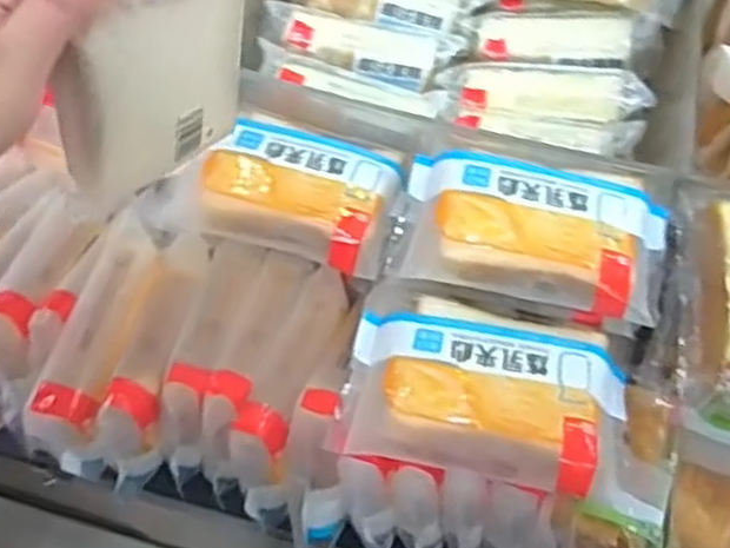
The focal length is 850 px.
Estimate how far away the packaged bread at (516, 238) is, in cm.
46.5
